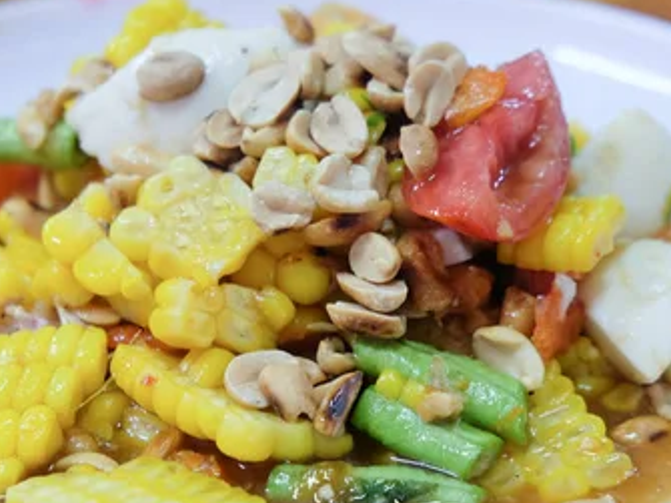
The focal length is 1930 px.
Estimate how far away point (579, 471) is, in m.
0.35
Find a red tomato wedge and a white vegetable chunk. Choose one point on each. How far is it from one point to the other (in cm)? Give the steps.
Red tomato wedge: at (499, 161), depth ≈ 37.0 cm
White vegetable chunk: at (173, 117), depth ≈ 38.6 cm
Gap across the image ≈ 6.5 cm
Depth gap = 38.6 - 37.0 = 1.6 cm
Distance = √(gap across the image² + depth gap²) = √(6.5² + 1.6²) = 6.7 cm
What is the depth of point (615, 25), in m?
0.48
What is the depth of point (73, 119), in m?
0.40
